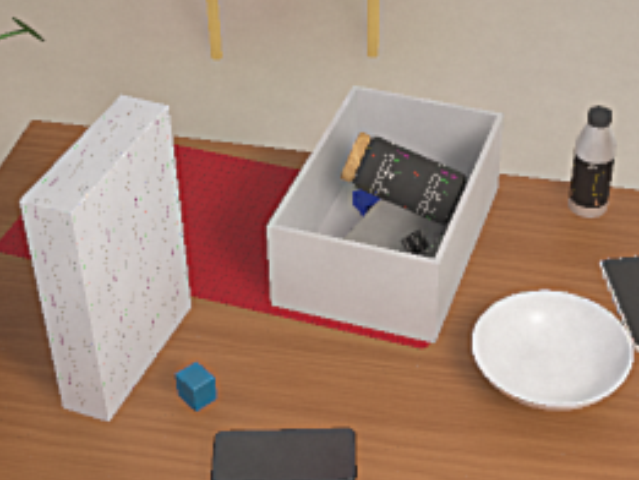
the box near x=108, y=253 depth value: 1.30m
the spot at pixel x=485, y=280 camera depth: 1.55m
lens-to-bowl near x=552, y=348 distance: 1.46m
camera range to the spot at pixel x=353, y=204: 1.66m
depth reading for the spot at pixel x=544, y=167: 2.78m
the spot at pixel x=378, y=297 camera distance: 1.46m
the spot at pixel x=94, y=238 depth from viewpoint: 1.27m
